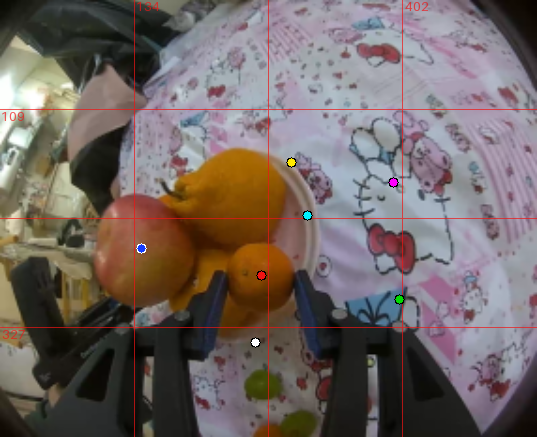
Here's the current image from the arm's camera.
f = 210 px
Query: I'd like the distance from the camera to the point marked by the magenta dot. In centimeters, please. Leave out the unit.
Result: 14.2
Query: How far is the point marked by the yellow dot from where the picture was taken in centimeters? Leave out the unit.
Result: 19.3
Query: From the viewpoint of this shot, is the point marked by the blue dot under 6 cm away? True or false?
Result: False
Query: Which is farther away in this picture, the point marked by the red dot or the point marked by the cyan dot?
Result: point marked by the cyan dot
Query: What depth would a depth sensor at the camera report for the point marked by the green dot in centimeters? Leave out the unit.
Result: 12.3
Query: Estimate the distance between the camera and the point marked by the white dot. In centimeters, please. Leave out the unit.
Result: 18.0
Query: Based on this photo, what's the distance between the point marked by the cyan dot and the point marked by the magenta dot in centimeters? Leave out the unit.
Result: 7.9
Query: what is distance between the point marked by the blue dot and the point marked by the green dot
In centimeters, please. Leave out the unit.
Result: 18.1
